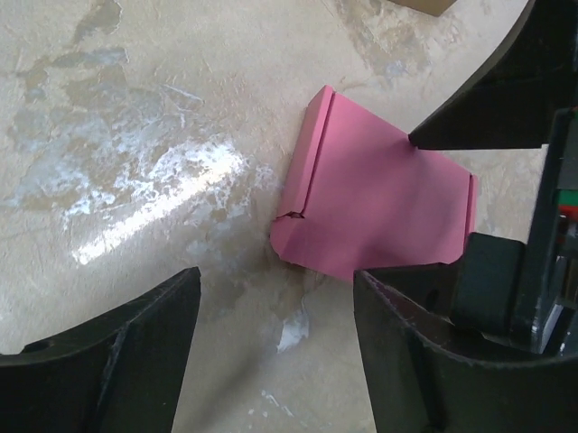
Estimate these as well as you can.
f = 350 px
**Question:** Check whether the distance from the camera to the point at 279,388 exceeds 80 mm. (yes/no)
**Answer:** Yes

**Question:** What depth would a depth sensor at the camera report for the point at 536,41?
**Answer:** Roughly 134 mm

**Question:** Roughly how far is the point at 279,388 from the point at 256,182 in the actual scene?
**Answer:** Roughly 110 mm

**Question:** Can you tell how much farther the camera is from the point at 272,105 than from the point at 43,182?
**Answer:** Roughly 60 mm

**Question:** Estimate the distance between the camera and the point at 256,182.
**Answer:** Roughly 197 mm

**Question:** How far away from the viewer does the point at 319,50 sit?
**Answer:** Roughly 237 mm

